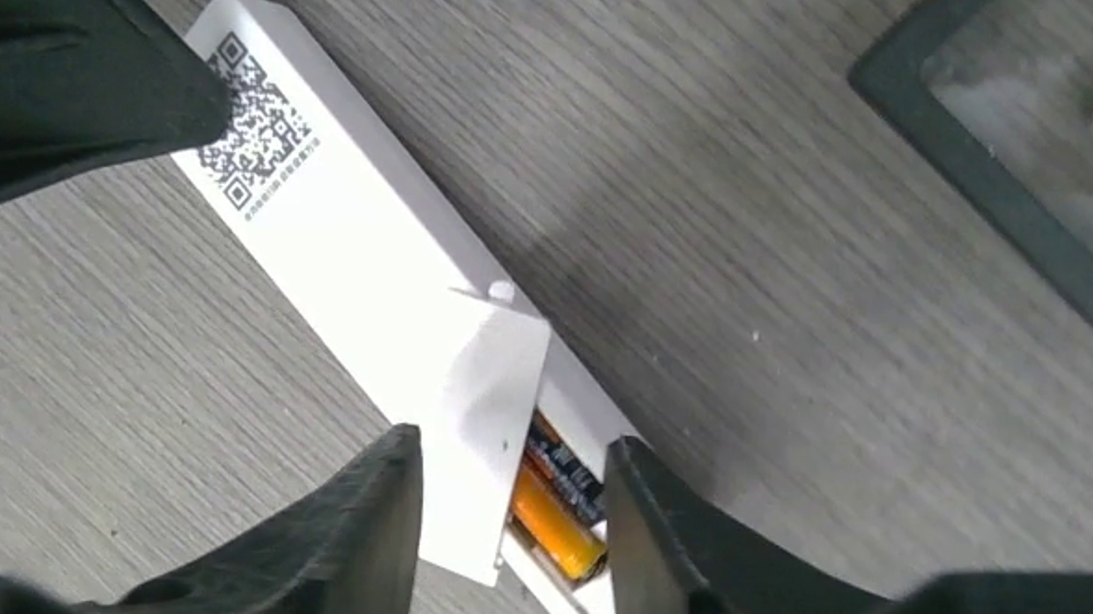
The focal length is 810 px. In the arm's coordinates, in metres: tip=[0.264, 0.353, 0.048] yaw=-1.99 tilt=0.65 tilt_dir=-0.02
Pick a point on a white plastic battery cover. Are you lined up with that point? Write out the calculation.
White plastic battery cover: pixel (357, 236)
Going straight down, the gripper lands at: (529, 423)
Gap right in the picture ≈ -0.036 m
Gap up in the picture ≈ 0.037 m
Picture right, in the arm's axes = (cos(yaw), sin(yaw)) = (cos(-1.99), sin(-1.99)) = (-0.407, -0.913)
Picture up, in the arm's axes = (-sin(yaw), cos(yaw)) = (0.913, -0.407)
Move = gap right × picture right + gap up × picture up = -0.036 × (-0.407, -0.913) + 0.037 × (0.913, -0.407) = (0.048, 0.018) m
New position = tip + move = (0.264, 0.353) + (0.048, 0.018) = (0.312, 0.371) m
Length of the move = √(0.048² + 0.018²) = 0.051 m
Lined up (within 0.02 m)? 0.051 ≥ 0.02, so no
